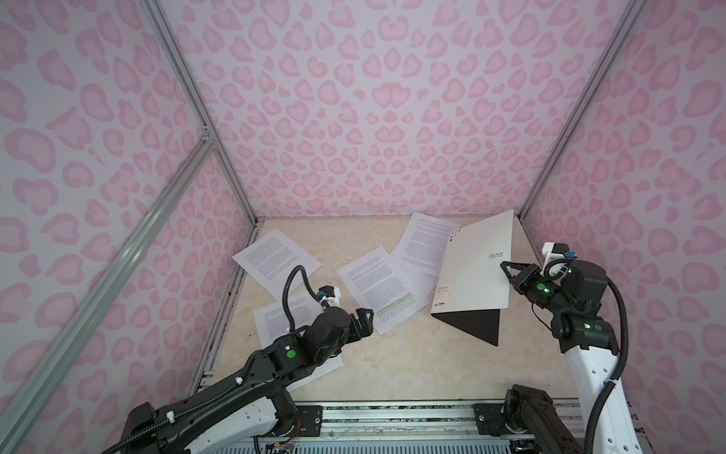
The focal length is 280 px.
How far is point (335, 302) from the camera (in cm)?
69.5
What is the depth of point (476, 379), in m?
0.820
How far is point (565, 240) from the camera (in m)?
1.026
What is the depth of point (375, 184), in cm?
114.2
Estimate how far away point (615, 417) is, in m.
0.414
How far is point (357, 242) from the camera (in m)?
1.154
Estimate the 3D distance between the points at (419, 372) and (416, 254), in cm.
42.8
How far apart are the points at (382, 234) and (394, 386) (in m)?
0.579
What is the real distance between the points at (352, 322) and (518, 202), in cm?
94.0
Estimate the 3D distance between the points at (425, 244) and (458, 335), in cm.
38.4
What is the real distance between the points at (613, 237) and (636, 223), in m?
0.075
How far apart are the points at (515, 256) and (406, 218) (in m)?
0.460
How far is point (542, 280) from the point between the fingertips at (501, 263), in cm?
11.8
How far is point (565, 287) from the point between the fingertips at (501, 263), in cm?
18.1
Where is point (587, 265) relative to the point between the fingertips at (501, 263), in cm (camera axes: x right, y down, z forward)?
8.4, -1.0, -18.1
